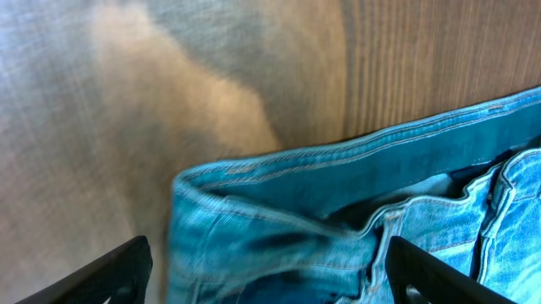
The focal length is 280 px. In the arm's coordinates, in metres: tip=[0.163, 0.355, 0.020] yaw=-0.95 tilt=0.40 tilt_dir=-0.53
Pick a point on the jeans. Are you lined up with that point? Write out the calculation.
Jeans: at (288, 216)
Spot straight below the gripper: (247, 213)
Offset right in the picture ≈ 0.020 m
Offset up in the picture ≈ -0.006 m
Picture right, in the arm's axes = (cos(yaw), sin(yaw)) = (cos(-0.95), sin(-0.95)) = (0.582, -0.813)
Picture up, in the arm's axes = (-sin(yaw), cos(yaw)) = (0.813, 0.582)
Move = offset right · picture right + offset up · picture up = 0.020 · (0.582, -0.813) + (-0.006) · (0.813, 0.582) = (0.007, -0.020) m
New position = tip + move = (0.163, 0.355) + (0.007, -0.020) = (0.170, 0.335) m
Length of the move = √(0.007² + (-0.020)²) = 0.021 m
Lined up (within 0.02 m)? 0.021 ≥ 0.02, so no
